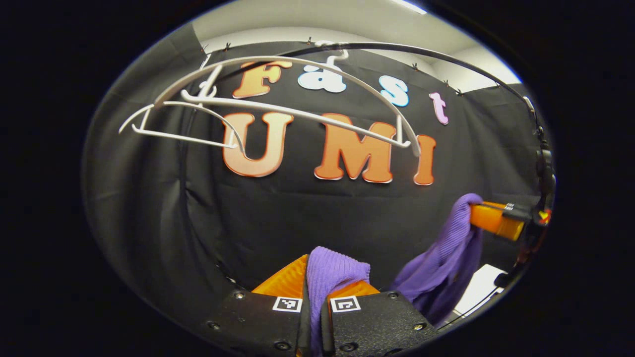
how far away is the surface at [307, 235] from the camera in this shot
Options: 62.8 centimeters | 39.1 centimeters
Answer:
62.8 centimeters
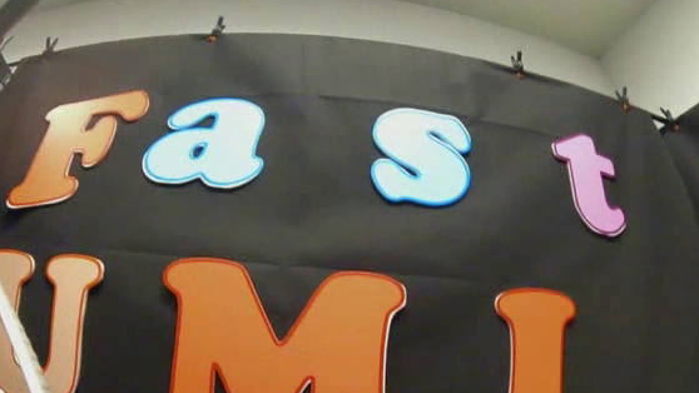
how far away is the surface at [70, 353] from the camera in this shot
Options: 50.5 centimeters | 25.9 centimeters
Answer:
50.5 centimeters
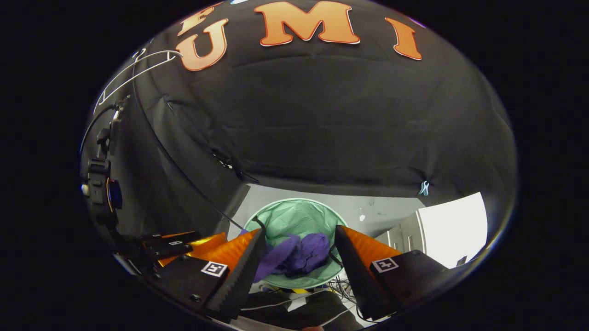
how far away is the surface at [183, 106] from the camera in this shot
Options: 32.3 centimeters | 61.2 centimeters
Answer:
61.2 centimeters
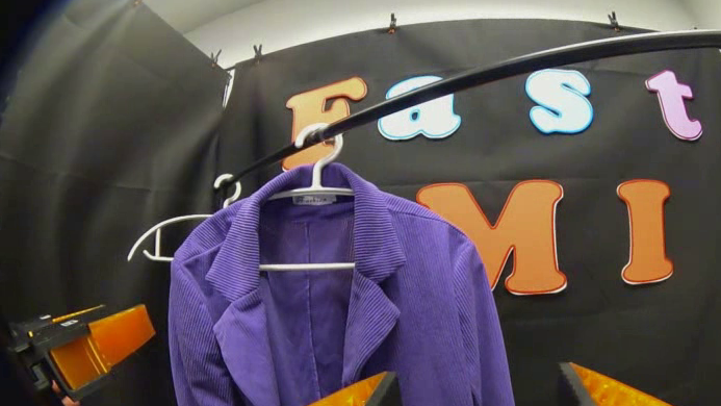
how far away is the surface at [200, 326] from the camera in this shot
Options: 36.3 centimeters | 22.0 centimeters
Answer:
36.3 centimeters
